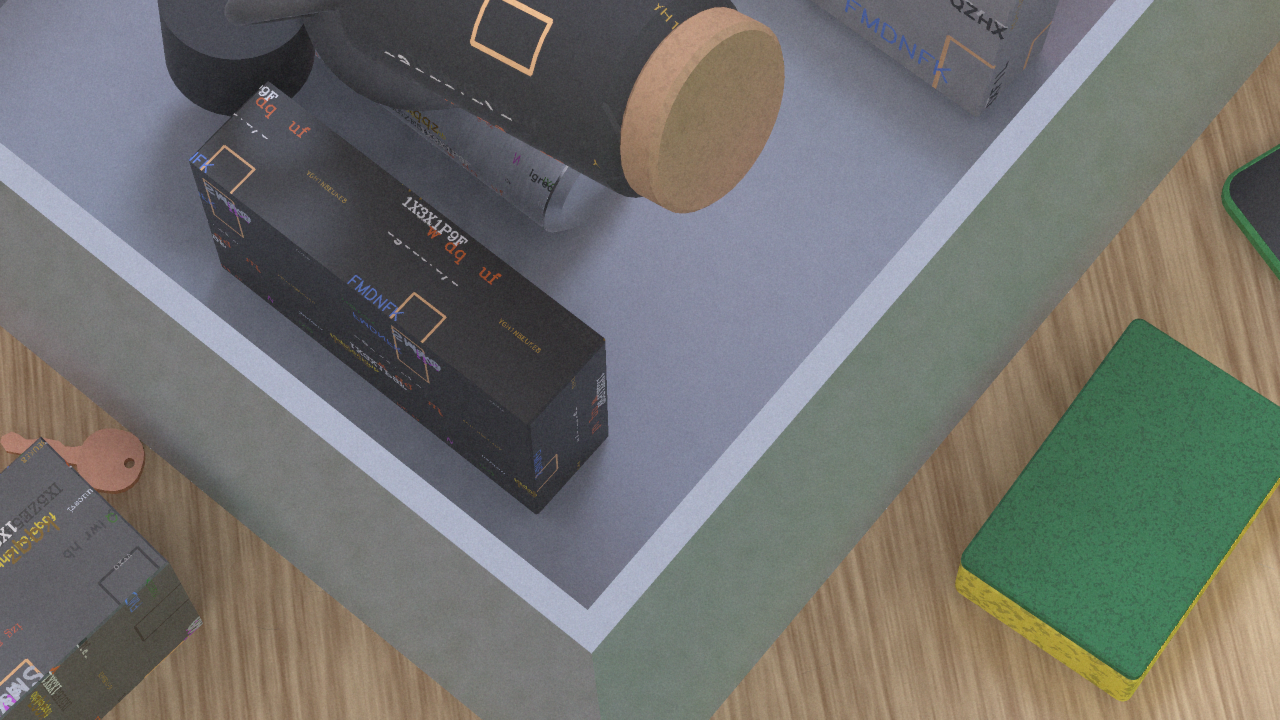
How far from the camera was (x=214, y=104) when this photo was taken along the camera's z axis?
108.4cm

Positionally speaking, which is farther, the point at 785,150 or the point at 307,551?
the point at 785,150

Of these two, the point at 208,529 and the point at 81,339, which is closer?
the point at 81,339

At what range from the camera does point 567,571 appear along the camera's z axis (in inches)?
42.14

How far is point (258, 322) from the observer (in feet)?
3.64

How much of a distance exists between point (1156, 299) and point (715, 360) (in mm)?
165

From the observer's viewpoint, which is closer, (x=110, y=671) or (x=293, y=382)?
(x=293, y=382)

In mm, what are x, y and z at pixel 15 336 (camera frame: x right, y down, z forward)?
(-231, -9, 1109)

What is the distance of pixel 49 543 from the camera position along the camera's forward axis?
100.6 cm

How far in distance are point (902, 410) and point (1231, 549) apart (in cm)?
14.7

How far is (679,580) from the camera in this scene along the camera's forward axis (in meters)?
0.87

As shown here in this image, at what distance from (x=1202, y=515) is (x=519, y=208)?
0.27 meters

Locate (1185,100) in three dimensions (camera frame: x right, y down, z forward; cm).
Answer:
(19.3, -9.2, 105.8)

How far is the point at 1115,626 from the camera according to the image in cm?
102.5

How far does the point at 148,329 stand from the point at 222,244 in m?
0.18

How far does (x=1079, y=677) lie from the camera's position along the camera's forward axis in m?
1.05

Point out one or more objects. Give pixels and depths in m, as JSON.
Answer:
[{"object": "sponge", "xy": [1127, 510], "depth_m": 1.040}, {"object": "box", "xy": [404, 297], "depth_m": 1.016}]

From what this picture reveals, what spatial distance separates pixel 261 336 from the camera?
1.11 metres
